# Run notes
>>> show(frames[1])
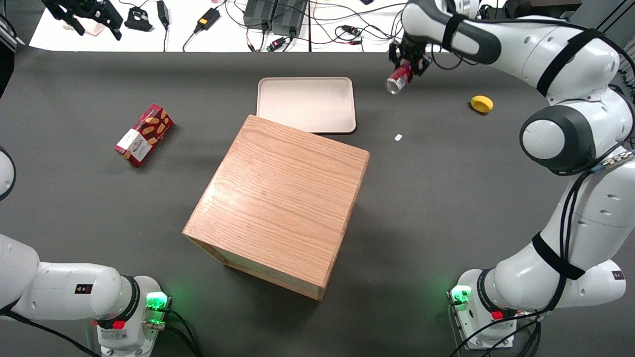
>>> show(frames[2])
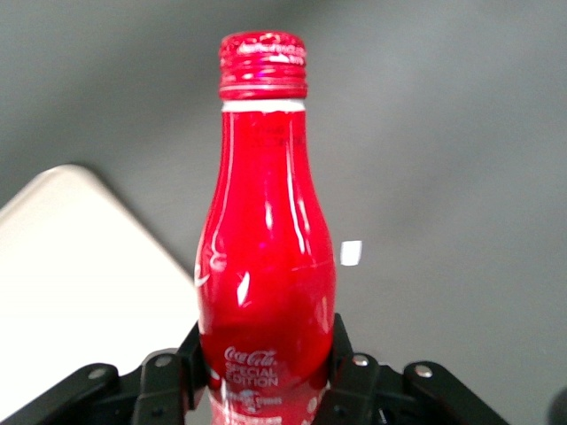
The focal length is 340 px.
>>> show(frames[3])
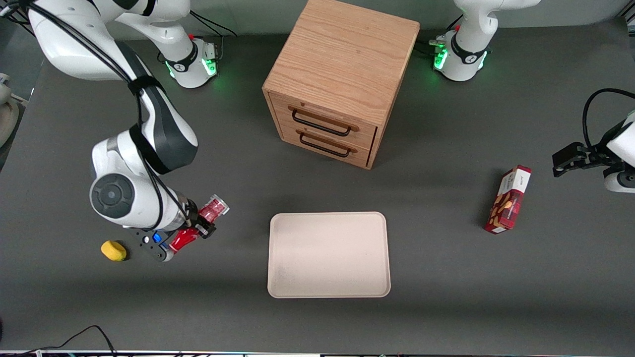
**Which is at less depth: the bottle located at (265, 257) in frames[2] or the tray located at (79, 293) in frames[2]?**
The bottle

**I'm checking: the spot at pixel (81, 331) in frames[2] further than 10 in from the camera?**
Yep

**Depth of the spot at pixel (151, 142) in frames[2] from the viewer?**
14.4 in

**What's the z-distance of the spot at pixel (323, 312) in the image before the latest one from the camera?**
4.2 in

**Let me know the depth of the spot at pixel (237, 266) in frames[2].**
3.7 in

